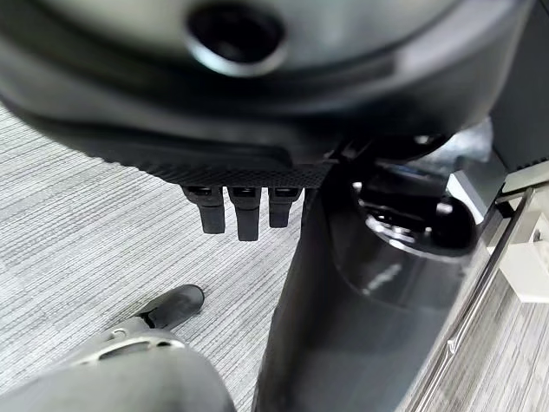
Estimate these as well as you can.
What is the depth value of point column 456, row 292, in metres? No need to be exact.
Estimated at 0.06 m.
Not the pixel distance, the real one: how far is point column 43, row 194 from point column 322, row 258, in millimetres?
My estimate is 672 mm.
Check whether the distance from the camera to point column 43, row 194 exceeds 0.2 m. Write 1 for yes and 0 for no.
1
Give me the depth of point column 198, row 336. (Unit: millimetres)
Somewhere near 573 mm.
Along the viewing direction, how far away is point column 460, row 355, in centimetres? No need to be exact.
81 cm or so.
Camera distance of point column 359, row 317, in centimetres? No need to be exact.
Depth: 7 cm.
